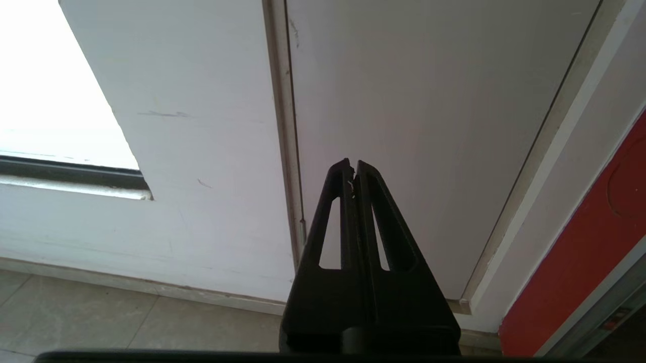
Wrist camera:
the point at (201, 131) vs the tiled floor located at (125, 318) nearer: point at (201, 131)
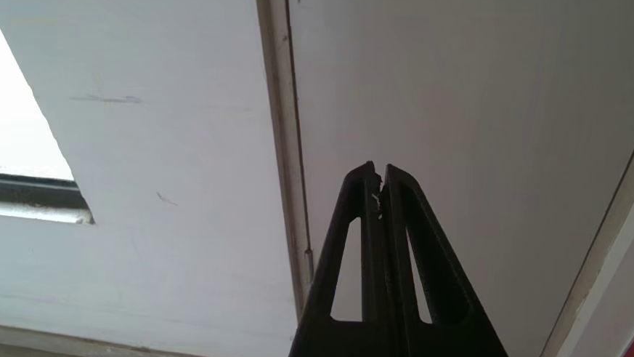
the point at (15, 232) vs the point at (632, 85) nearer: point at (632, 85)
